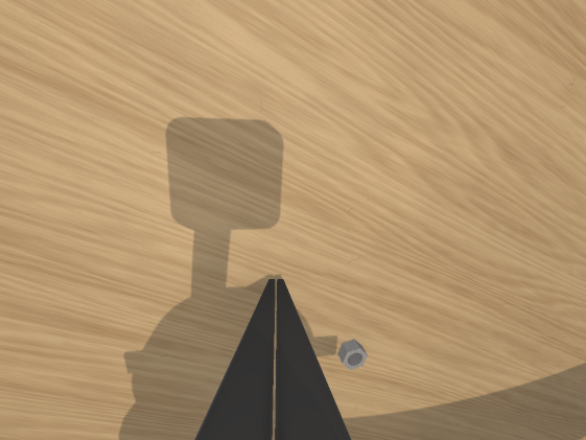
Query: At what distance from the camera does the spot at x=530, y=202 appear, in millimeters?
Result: 142 millimeters
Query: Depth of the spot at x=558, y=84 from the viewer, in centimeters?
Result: 12.3 centimeters
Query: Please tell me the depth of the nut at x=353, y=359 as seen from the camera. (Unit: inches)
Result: 5.8 inches
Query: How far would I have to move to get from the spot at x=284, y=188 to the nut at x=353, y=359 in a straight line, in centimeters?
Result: 10.6 centimeters
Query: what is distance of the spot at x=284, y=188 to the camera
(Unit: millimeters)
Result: 110 millimeters
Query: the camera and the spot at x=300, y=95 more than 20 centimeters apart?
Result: No
